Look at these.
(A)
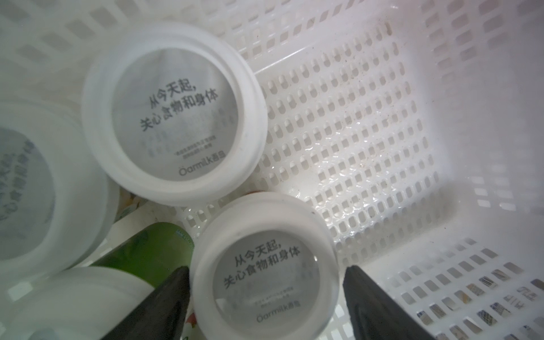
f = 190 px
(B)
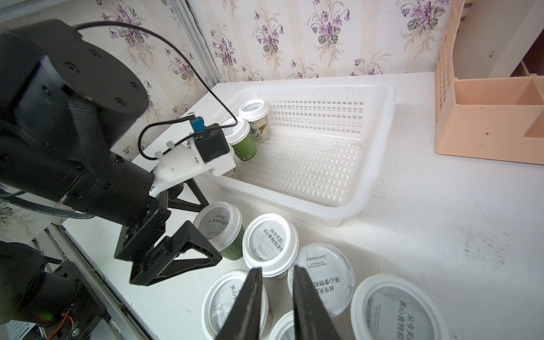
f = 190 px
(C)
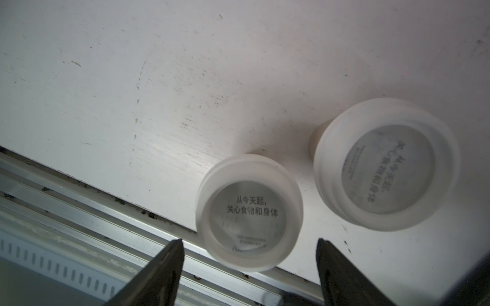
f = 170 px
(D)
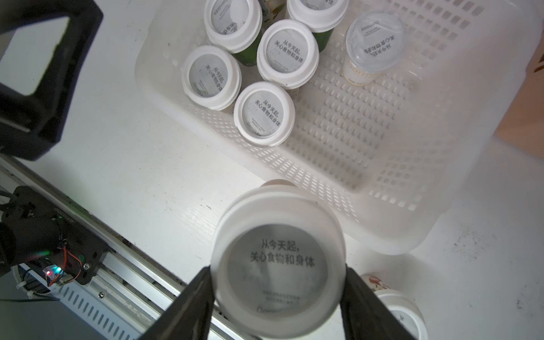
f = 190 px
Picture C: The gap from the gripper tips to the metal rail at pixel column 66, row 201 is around 0.24m.
